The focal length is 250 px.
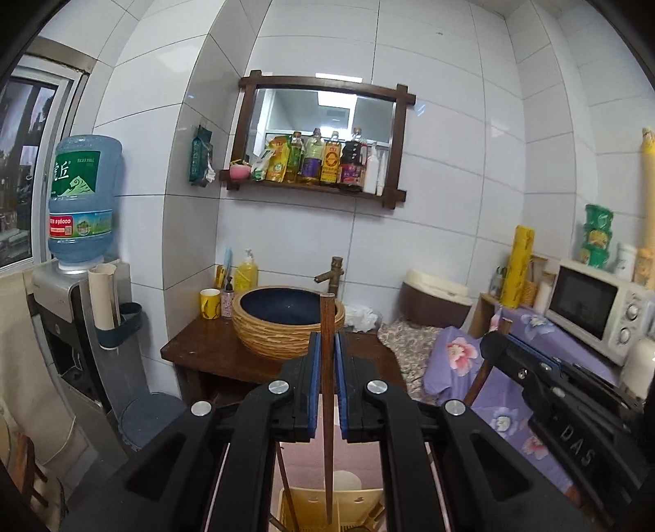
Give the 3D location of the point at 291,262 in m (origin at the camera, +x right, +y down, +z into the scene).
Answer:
(-0.156, -0.051, 1.057)

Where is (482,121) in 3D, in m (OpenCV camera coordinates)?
(0.754, -0.750, 0.881)

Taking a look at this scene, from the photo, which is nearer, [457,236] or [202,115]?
[202,115]

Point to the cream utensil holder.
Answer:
(352, 512)

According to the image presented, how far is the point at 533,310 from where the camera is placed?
765 mm

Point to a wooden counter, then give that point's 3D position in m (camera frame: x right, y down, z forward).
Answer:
[205, 352], at (-0.389, 0.246, 0.701)

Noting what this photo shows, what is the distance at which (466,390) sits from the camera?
2.030ft

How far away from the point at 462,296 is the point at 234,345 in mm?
860

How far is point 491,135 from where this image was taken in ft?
2.943

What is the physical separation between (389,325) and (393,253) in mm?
307

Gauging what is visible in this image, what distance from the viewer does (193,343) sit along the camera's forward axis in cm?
73.3

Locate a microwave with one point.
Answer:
(594,310)

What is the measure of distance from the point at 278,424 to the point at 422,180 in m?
1.094

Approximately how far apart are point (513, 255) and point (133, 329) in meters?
1.440

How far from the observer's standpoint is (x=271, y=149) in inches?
34.45

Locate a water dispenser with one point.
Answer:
(78,245)

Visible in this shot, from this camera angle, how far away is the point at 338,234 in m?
1.029

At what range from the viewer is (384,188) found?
93.7cm

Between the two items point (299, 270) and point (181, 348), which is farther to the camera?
point (299, 270)

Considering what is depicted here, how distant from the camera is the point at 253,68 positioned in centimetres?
83.6

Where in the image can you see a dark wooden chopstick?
(326, 409)

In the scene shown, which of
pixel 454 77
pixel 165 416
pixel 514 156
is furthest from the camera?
pixel 514 156

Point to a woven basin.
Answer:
[287, 319]
